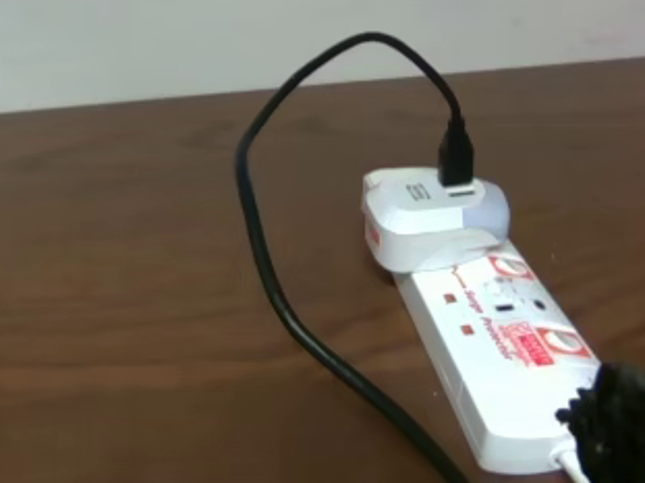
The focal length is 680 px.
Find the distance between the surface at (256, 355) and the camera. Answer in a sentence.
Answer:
As far as I can tell, the surface at (256, 355) is 335 mm from the camera.
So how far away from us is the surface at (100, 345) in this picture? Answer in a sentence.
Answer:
As far as I can tell, the surface at (100, 345) is 337 mm from the camera.
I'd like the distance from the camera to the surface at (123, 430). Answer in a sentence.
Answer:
Looking through the camera, the surface at (123, 430) is about 296 mm away.
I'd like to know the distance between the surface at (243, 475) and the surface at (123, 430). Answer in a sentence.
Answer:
From the surface at (243, 475) to the surface at (123, 430) it is 59 mm.
